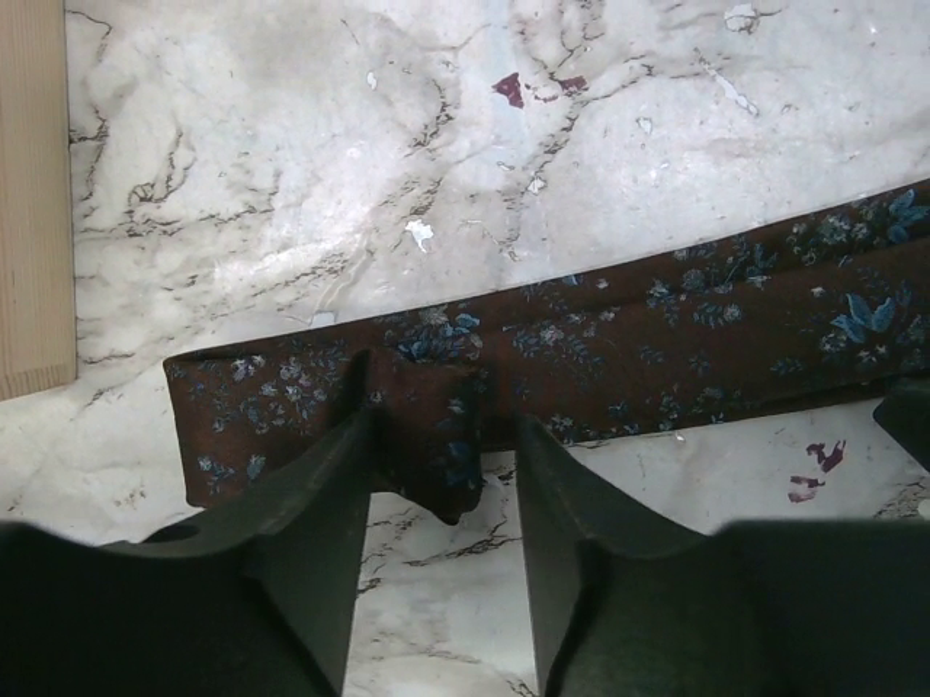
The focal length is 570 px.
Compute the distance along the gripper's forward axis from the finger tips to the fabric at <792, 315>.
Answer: Approximately 0.019 metres.
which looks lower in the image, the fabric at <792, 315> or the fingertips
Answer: In the image, the fingertips appear lower than the fabric at <792, 315>.
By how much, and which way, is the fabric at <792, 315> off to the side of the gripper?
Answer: About 0.089 metres to the right.
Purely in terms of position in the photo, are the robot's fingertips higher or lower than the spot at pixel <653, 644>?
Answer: The robot's fingertips are higher in the photo.
